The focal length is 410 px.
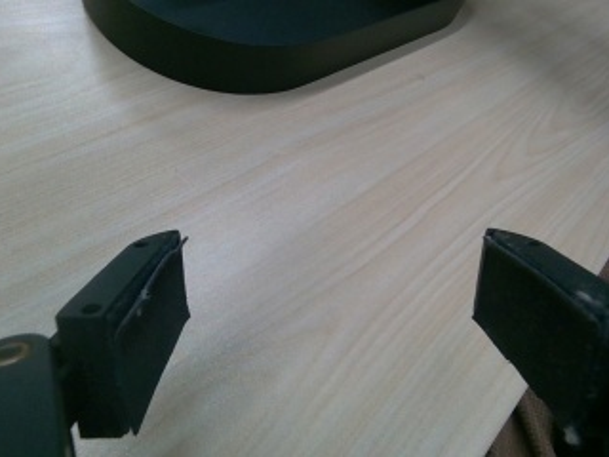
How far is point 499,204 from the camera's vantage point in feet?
0.742

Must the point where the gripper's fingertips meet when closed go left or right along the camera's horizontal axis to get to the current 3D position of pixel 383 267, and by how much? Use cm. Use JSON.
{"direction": "right", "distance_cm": 2.9}

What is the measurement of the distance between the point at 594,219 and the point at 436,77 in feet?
0.421

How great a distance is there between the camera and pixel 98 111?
0.583 ft

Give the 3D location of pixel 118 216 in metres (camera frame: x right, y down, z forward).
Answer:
(-0.072, -0.005, 0.157)

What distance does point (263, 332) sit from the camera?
15.2 centimetres

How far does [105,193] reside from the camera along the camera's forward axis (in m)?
0.160

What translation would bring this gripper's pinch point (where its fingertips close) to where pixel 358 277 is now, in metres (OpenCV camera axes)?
(0.017, 0.013, 0.062)

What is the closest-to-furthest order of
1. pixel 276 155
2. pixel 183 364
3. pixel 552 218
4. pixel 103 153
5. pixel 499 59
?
pixel 183 364
pixel 103 153
pixel 276 155
pixel 552 218
pixel 499 59

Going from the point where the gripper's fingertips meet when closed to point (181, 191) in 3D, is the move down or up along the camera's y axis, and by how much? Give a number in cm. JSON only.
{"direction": "up", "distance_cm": 2.3}

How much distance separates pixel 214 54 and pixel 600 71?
1.105ft

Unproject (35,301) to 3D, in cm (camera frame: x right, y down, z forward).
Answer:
(-8.9, 2.4, 13.3)

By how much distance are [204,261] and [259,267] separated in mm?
22

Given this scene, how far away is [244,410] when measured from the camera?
136 millimetres

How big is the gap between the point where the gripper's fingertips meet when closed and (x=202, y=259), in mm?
64

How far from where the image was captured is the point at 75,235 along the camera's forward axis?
148mm

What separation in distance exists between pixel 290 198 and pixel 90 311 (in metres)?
0.127

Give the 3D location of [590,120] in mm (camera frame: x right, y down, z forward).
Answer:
(207, -78, 304)

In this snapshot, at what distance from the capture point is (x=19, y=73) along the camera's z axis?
175mm

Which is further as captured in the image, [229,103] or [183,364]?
[229,103]

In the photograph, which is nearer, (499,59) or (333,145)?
(333,145)

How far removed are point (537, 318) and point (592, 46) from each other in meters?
0.405

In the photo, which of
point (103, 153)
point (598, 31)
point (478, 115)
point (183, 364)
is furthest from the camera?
point (598, 31)

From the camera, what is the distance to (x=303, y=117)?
21.5 cm

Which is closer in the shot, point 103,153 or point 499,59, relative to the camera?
point 103,153

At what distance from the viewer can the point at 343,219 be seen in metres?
0.189

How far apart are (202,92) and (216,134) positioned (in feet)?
0.088
